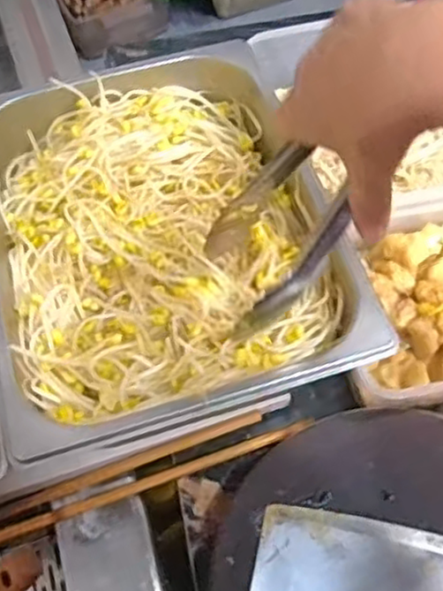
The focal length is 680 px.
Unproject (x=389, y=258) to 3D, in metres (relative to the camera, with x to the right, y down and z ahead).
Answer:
(0.139, -0.032, 0.567)

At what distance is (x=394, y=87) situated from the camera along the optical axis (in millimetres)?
276

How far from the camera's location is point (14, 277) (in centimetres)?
52.2

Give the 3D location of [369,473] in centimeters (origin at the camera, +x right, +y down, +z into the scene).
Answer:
(10.6, 12.7, 50.1)

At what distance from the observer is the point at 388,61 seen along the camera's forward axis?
272mm

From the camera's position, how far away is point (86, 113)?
23.13 inches

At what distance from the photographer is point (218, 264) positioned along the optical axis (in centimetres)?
53.2

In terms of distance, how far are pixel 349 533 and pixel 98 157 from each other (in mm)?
351

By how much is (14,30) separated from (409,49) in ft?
2.104

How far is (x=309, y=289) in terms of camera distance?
1.691ft

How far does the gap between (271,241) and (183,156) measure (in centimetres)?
13.1

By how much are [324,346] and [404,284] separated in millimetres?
142

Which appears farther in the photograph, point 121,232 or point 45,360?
point 121,232

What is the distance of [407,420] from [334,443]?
0.059 meters

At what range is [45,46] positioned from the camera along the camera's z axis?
756 mm

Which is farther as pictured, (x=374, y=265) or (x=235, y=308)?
(x=374, y=265)

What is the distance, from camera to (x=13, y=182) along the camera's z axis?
1.943ft

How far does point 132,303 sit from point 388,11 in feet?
0.968

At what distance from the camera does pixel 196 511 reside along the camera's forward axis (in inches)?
20.58

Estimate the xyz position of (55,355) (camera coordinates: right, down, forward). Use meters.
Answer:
(-0.118, 0.042, 0.483)
